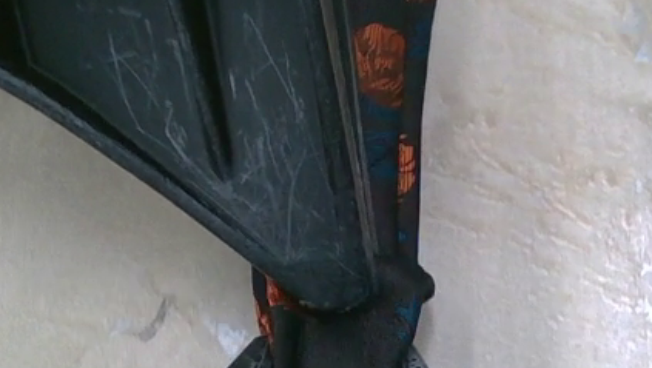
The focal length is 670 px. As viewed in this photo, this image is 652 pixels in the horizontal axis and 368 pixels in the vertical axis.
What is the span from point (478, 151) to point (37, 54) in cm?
10.4

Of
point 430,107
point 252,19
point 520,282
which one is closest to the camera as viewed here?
point 252,19

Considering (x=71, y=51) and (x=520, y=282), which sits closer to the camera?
(x=71, y=51)

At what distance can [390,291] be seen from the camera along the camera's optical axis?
0.133 m

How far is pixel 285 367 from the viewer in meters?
0.128

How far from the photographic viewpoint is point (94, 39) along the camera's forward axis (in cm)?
12.2

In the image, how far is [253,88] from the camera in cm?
11.8

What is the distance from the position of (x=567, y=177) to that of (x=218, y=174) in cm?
9.3

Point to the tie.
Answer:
(389, 43)

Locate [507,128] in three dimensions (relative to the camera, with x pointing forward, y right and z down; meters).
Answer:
(0.175, 0.048, -0.014)

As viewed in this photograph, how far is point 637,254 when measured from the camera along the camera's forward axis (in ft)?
0.515

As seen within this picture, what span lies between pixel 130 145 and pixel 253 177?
0.023 m

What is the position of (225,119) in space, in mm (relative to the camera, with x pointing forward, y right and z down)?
(120, -17, -11)

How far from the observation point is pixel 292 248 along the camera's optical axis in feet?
0.400

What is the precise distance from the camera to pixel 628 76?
17.8 cm

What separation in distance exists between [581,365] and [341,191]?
0.075 meters

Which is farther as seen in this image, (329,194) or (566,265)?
(566,265)

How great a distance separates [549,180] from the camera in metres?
0.168
